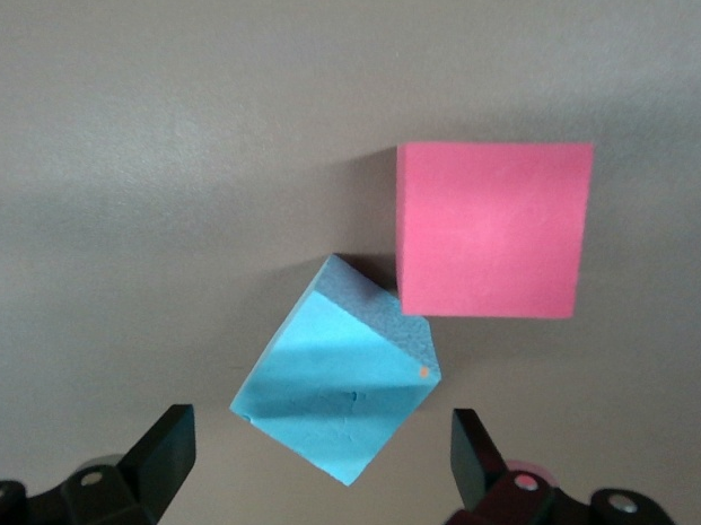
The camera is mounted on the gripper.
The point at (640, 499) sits 0.096 m from the camera.
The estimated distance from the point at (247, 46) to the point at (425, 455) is 0.222 m.
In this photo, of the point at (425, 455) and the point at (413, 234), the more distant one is the point at (425, 455).
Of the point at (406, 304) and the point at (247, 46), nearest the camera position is the point at (406, 304).
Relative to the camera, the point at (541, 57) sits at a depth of 0.184 m.
